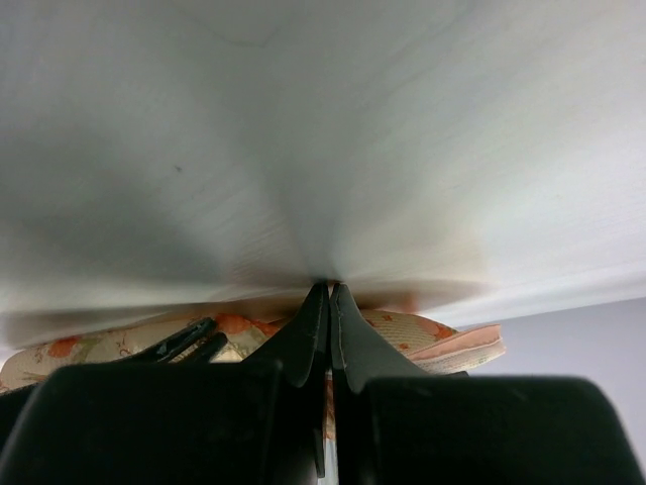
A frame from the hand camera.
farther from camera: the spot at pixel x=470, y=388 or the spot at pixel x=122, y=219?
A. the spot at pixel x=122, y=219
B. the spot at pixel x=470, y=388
A.
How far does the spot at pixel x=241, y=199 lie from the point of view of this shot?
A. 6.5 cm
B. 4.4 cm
A.
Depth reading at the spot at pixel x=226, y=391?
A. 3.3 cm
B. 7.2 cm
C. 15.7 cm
A.
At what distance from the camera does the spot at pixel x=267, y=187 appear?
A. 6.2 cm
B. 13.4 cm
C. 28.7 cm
A.
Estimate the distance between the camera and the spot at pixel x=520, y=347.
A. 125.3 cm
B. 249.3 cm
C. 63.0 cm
C.
